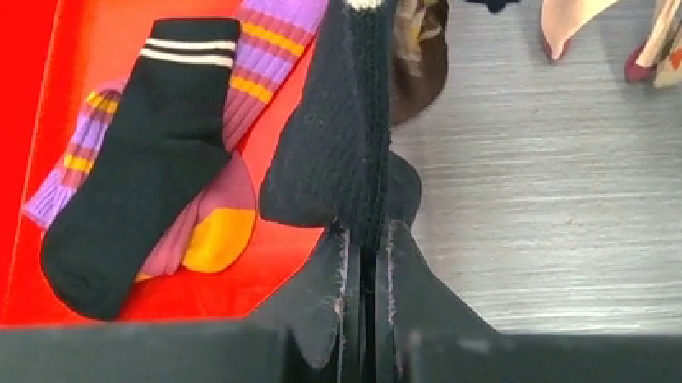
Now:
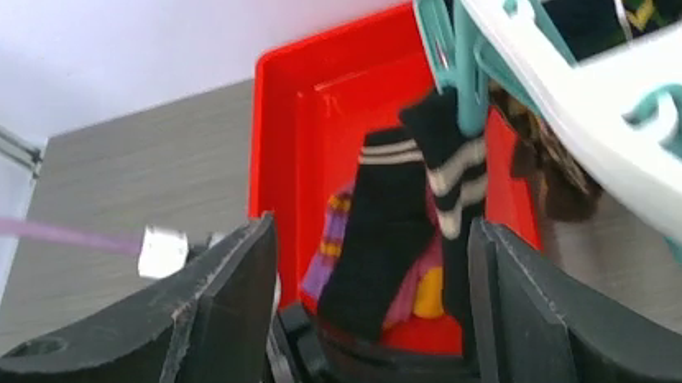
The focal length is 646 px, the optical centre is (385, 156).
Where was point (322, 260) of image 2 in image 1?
[64, 176]
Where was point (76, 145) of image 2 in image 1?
out of view
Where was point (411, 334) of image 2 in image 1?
[175, 291]
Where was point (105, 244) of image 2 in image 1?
out of view
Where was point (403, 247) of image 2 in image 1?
[182, 174]
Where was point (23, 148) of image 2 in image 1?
out of view
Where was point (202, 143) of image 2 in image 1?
out of view
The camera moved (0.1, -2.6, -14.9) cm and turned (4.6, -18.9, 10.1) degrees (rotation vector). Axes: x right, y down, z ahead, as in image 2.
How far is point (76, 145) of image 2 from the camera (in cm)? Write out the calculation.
Match in image 1: out of view, so can't triangulate
Estimated depth ~ 99.2 cm
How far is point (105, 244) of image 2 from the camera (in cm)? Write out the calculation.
Match in image 1: out of view, so can't triangulate
Estimated depth ~ 83.3 cm
